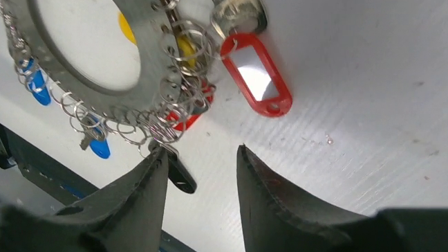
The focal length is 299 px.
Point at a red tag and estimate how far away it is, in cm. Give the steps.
Location: (256, 82)
Opposite edges: (233, 34), (278, 116)
Size in the image = √((278 - 233)² + (116 - 34)²) = 94 px
True size ≈ 4.7 cm
Depth = focal length · true size / size in the image = 299 · 4.7 / 94 = 14.9 cm
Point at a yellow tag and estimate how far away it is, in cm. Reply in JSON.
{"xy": [126, 26], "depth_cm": 16.7}
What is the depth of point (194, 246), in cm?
30.2
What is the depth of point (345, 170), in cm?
15.6
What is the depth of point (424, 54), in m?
0.108
